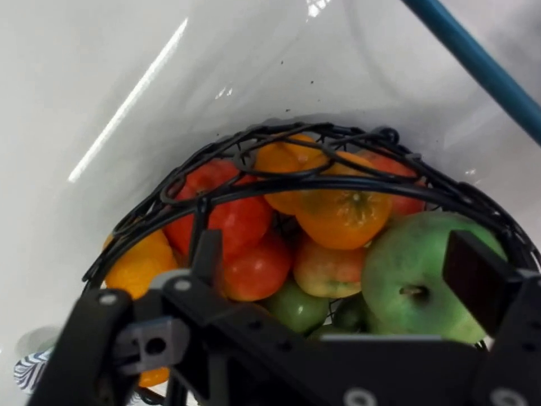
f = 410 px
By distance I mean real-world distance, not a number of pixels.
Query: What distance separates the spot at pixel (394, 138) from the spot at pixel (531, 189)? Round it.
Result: 5 in.
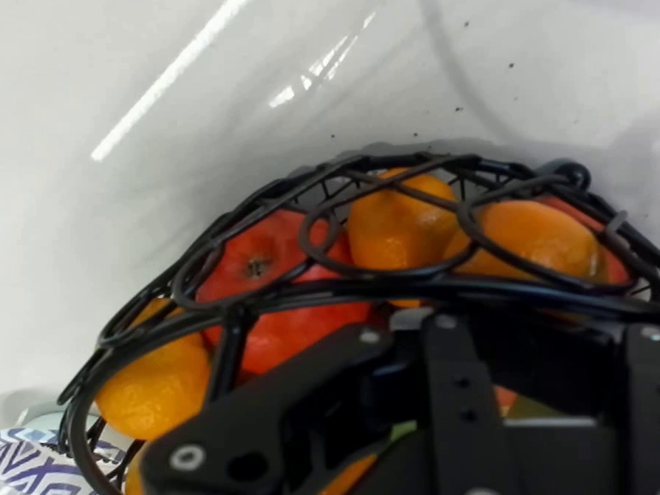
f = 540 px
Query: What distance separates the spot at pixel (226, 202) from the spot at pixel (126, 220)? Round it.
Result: 2 in.
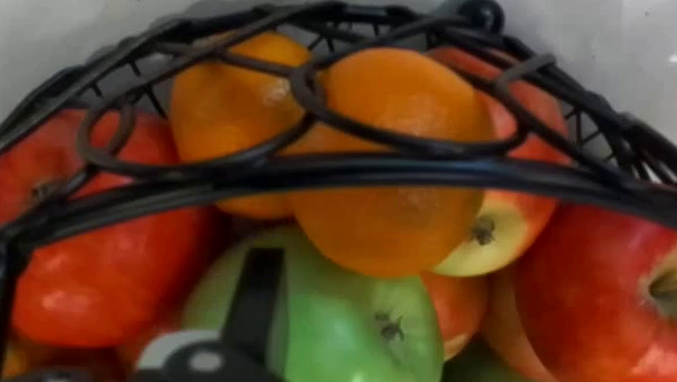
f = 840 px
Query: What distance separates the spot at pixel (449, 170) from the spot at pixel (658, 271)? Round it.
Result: 4 in.
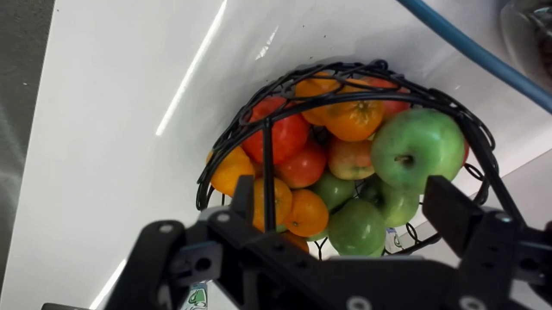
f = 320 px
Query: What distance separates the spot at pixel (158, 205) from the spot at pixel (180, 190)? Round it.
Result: 2 in.
